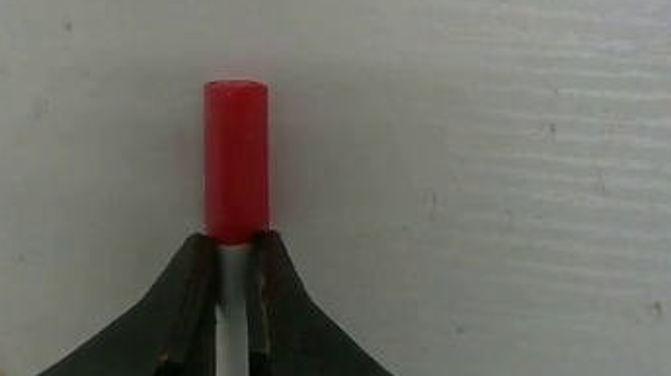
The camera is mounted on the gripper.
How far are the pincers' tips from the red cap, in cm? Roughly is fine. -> 3
